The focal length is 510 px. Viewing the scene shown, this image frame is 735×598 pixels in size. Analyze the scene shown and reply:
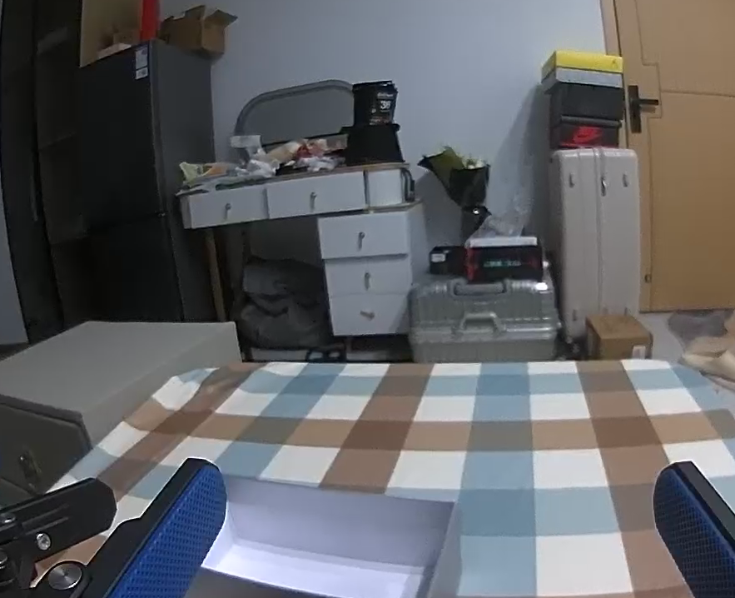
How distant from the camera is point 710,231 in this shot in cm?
191.9

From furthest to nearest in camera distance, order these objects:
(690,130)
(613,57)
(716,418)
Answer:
(690,130)
(613,57)
(716,418)

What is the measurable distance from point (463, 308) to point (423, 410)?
41.09 inches

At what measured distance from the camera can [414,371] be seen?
676 mm

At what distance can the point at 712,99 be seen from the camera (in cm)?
176.4

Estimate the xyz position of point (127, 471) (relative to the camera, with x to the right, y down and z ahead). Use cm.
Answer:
(-26.2, 17.8, 48.5)

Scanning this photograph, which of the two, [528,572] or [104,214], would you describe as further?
[104,214]

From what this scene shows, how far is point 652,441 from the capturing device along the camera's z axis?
0.422m

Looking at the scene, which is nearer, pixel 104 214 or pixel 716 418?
pixel 716 418

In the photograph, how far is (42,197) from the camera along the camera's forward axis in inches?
90.12

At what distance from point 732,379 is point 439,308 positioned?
983 mm

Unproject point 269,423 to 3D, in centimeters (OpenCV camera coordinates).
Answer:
(-11.6, 14.2, 57.5)

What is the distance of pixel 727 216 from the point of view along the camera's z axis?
187.7 cm

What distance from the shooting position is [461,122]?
6.868 ft

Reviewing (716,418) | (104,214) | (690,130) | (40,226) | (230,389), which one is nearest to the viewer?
(716,418)

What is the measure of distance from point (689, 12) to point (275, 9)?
6.302 feet

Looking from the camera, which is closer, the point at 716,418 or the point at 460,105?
the point at 716,418

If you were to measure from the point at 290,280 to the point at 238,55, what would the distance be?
1.155m

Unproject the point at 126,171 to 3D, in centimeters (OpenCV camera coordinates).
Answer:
(-106.9, -55.2, 203.4)

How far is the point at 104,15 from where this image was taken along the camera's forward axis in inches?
82.24

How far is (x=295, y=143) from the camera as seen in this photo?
6.606ft

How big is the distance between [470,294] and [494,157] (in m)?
0.829

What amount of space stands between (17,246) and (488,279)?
8.359 feet
